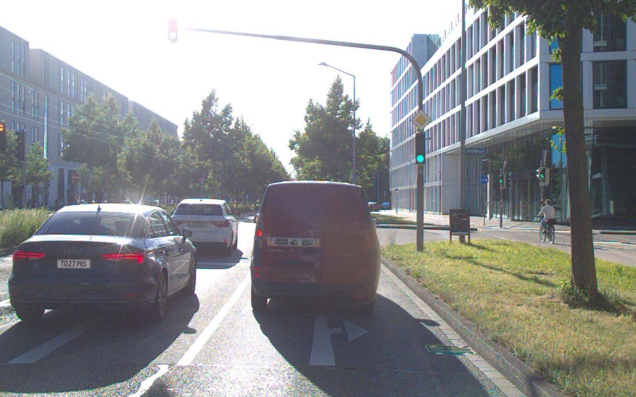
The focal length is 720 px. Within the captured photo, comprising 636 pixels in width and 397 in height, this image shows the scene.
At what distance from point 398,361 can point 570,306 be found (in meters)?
3.73

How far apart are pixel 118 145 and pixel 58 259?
6317 cm

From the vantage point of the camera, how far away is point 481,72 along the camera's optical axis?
202 ft

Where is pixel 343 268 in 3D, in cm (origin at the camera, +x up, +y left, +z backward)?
(-88, -34, -950)

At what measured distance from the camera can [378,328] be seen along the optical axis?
29.1 feet

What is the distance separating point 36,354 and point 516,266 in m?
10.8

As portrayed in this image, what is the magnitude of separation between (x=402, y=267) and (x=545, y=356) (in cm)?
908

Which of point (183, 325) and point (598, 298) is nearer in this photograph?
point (183, 325)

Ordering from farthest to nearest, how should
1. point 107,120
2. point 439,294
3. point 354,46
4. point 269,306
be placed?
1. point 107,120
2. point 354,46
3. point 439,294
4. point 269,306

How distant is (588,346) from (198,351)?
3865 millimetres

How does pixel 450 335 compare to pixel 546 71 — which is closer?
pixel 450 335

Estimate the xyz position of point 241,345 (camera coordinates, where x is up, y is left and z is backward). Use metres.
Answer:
(-1.49, 0.80, -7.68)

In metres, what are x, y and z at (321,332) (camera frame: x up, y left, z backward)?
(-1.51, -0.04, -8.56)

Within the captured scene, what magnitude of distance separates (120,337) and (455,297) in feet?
16.2

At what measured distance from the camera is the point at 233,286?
41.9 feet

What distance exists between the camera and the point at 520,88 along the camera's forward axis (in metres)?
51.1

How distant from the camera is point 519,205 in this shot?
5530 cm

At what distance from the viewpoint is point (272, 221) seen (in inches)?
376

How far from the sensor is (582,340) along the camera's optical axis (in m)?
7.26

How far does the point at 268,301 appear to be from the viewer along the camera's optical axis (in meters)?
10.7

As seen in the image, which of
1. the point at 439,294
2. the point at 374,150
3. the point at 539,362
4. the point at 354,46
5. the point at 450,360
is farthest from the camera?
the point at 374,150

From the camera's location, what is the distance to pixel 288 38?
19965 mm

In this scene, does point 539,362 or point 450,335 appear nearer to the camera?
point 539,362
